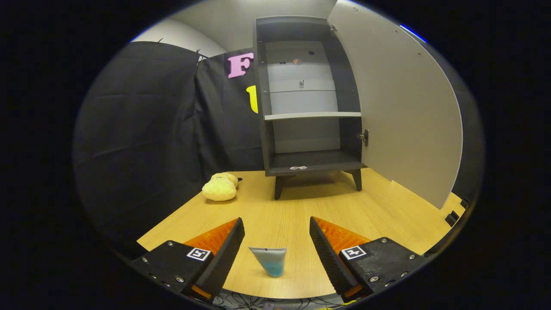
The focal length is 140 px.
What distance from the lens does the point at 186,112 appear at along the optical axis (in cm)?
84.4

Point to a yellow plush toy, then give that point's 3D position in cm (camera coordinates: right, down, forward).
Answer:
(220,187), at (-20.6, 11.0, 45.9)

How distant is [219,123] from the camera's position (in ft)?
3.08

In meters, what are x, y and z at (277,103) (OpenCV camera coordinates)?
(-0.011, -0.330, 0.653)

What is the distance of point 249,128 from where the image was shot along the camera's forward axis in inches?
37.54

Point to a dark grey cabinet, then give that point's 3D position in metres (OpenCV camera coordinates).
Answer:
(308, 103), at (0.144, -0.328, 0.644)

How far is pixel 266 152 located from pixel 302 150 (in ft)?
1.00

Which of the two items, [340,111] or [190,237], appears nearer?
[190,237]

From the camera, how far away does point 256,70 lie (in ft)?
1.16

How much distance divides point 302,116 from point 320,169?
0.20 m

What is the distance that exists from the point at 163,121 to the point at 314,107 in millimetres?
969

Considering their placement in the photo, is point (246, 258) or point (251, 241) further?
point (251, 241)

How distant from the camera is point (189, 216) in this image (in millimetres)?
371

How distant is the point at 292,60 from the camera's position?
1.919ft

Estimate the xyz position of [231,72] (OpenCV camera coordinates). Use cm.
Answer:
(-41.7, -87.7, 95.0)

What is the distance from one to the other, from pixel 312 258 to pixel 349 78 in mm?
673

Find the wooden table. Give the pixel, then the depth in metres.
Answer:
(388, 203), 0.343 metres

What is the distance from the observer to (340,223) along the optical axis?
1.032ft

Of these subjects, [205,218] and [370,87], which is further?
[205,218]

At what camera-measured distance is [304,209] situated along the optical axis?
398mm
